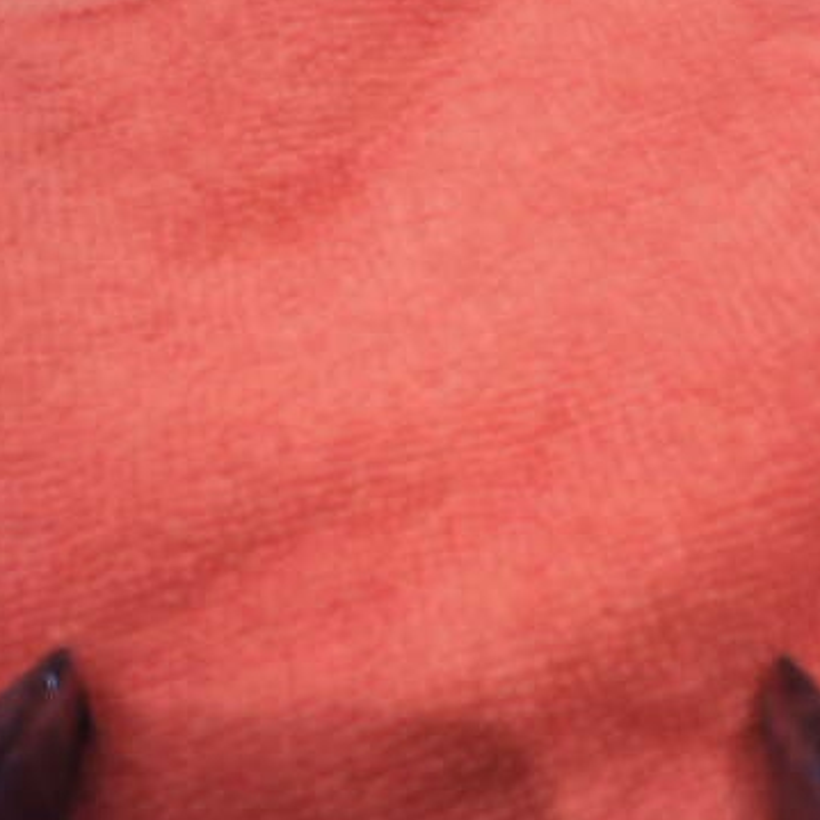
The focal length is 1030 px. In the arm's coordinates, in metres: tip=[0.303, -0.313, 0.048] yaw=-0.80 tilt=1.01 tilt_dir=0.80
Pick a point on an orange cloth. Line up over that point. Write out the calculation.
Orange cloth: at (439, 323)
Spot straight below the gripper: (416, 696)
Error right in the picture: about -0.001 m
Error up in the picture: about 0.040 m
Picture right, in the arm's axes = (cos(yaw), sin(yaw)) = (cos(-0.80), sin(-0.80)) = (0.697, -0.717)
Picture up, in the arm's axes = (-sin(yaw), cos(yaw)) = (0.717, 0.697)
Move = error right * picture right + error up * picture up = -0.001 * (0.697, -0.717) + 0.040 * (0.717, 0.697) = (0.028, 0.029) m
Goal = tip + move = (0.303, -0.313) + (0.028, 0.029) = (0.331, -0.284) m
Distance to move = sqrt(0.028^2 + 0.029^2) = 0.040 m
Lined up to begin with (within 0.02 m)? 0.040 >= 0.02, so no
